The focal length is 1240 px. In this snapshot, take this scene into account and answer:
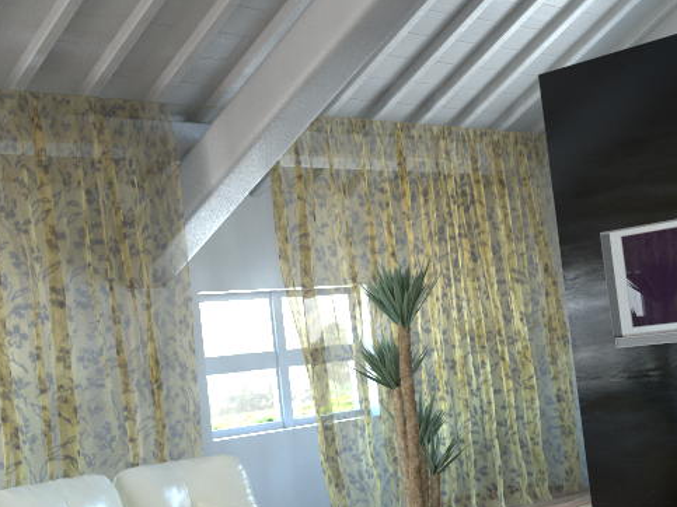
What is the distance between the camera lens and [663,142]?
661 centimetres

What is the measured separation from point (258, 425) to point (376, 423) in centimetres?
571

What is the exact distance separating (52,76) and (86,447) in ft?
18.1

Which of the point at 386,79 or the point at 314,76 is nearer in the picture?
the point at 314,76

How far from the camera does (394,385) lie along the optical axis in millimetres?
6325

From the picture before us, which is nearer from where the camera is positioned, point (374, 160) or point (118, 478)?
point (118, 478)

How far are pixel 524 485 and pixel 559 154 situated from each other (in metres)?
13.4

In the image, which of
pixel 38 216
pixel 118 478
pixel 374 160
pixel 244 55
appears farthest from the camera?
pixel 374 160

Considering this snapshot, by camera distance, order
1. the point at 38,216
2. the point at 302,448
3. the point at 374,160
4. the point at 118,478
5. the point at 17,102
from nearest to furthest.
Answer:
the point at 118,478 → the point at 302,448 → the point at 17,102 → the point at 38,216 → the point at 374,160

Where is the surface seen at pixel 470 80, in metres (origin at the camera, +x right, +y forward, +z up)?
(0.87, 8.21, 1.15)

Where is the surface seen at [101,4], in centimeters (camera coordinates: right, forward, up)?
(-115, 604, 121)

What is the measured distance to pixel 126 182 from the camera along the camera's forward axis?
12173 millimetres

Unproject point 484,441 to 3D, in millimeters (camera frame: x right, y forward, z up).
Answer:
(1767, 15062, -2284)

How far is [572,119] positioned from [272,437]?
281 centimetres

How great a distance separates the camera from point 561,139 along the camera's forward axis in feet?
23.2

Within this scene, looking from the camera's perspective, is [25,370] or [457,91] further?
[25,370]

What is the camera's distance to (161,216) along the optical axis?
39.4 feet

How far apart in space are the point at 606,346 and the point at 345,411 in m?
6.81

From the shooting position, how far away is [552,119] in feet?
23.4

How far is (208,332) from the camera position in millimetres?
8002

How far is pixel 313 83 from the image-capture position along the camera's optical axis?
6.32 metres

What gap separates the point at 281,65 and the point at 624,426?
8.89 ft

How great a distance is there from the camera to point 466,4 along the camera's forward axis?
7392 millimetres
